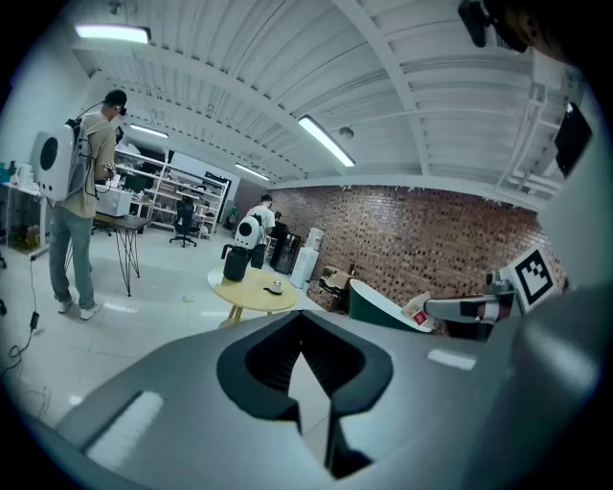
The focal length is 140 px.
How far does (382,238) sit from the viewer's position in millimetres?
2276

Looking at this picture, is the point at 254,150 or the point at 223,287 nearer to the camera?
the point at 223,287

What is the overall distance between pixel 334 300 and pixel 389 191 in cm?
215.8

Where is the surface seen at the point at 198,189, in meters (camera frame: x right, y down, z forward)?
(-3.163, -1.641, 3.635)

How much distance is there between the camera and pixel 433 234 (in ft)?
5.697

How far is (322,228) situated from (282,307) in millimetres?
2681

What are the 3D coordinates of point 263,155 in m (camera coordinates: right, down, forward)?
(-1.091, -2.418, 3.487)

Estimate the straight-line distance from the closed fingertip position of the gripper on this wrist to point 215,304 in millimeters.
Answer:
1891

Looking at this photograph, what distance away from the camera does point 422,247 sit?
5.978 ft

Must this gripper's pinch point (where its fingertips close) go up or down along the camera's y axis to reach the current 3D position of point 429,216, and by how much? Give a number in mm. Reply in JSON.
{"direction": "up", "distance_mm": 482}

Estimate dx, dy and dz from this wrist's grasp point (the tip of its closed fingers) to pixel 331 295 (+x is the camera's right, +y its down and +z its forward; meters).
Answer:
(0.454, 0.797, 2.205)

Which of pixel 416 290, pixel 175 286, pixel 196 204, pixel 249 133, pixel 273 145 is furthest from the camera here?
pixel 196 204

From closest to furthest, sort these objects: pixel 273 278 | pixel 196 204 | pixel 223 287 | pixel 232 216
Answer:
pixel 223 287
pixel 273 278
pixel 196 204
pixel 232 216

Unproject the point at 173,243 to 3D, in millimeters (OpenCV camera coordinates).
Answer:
(-2996, -20, 2667)

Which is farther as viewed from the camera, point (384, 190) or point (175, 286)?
point (384, 190)

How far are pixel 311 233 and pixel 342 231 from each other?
2.069 feet

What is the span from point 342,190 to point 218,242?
393.2 centimetres

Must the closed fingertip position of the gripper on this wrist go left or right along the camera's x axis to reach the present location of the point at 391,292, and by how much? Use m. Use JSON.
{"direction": "right", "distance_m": 1.377}

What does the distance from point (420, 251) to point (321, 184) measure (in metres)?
2.674

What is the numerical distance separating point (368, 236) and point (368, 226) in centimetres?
19.8

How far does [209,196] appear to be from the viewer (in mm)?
4155

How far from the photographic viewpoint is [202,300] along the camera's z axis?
1479mm

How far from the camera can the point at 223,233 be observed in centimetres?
584.9

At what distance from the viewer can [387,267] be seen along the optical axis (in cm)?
215.1

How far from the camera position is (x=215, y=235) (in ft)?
16.225

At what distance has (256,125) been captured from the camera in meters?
2.376
